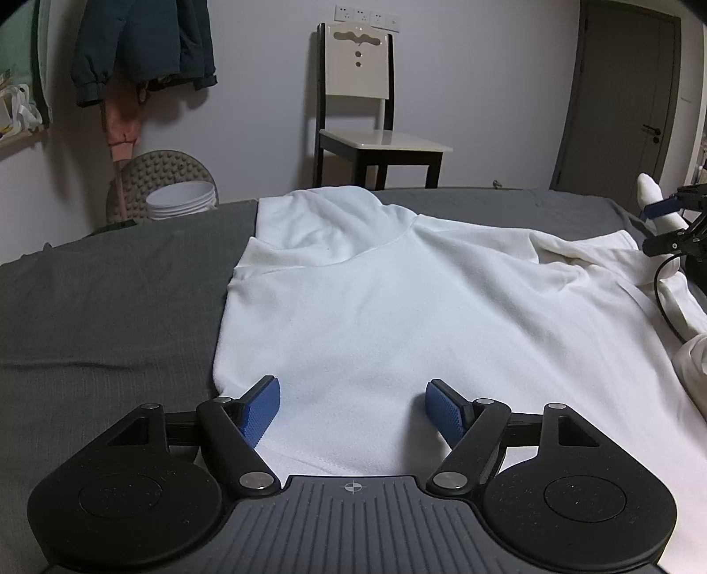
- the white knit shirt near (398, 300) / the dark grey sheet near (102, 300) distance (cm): 19.8
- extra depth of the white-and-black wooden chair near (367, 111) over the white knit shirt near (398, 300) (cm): 112.2
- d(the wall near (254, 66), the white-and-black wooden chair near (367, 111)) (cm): 55.1
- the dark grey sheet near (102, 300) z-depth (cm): 17.8
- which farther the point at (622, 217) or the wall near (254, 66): wall near (254, 66)
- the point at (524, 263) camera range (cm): 25.1
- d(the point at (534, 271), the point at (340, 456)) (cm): 21.8
